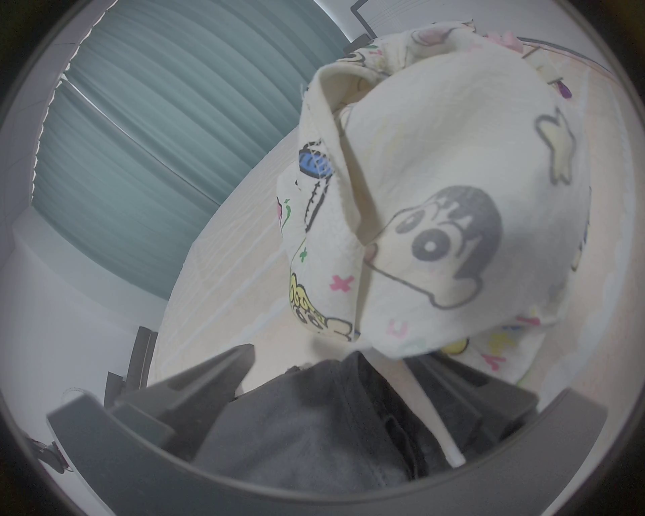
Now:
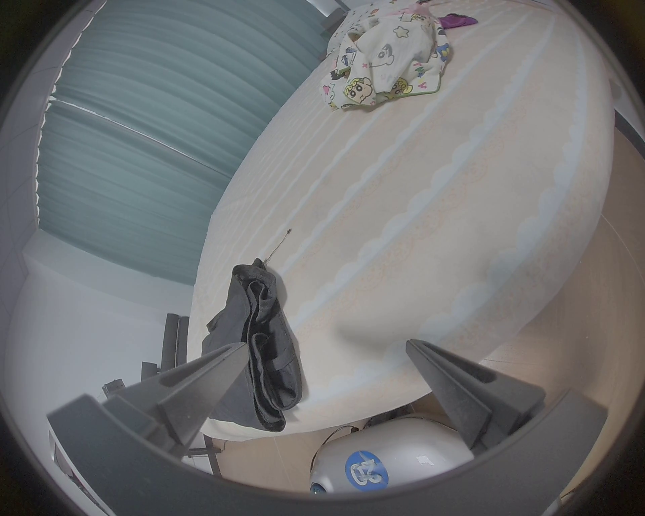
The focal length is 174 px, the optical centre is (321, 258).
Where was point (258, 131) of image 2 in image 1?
[256, 159]
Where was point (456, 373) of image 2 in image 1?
on the gripper
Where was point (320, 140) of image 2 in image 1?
[263, 300]
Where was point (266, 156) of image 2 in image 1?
[234, 223]
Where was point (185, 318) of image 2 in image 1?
[157, 335]
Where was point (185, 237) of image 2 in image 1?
[168, 253]
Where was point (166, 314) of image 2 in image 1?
[138, 327]
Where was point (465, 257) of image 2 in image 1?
out of view
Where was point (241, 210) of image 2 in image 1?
[195, 296]
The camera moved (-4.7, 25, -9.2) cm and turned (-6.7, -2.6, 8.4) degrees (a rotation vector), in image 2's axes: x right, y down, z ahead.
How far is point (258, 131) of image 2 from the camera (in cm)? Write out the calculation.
Same point in image 1: (256, 159)
Lens distortion: too large to triangulate
Estimated depth ≈ 125.5 cm
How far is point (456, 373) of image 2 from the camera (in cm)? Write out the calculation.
Same point in image 1: it moves with the camera, so can't triangulate
Estimated depth ≈ 5.0 cm
